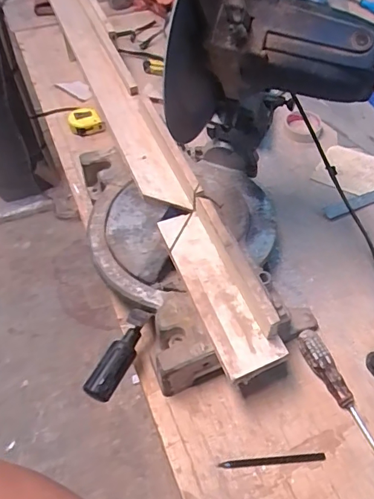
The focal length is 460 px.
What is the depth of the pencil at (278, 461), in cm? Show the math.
Opposite edges: (217, 465), (325, 456)
Physical span parallel to the image plane ~ 14.1 cm
Span in the image = sqrt((325 - 217)**2 + (465 - 456)**2) = 108 px
Depth = focal length * physical span / span in the image = 460 * 14.1 / 108 = 60.1 cm
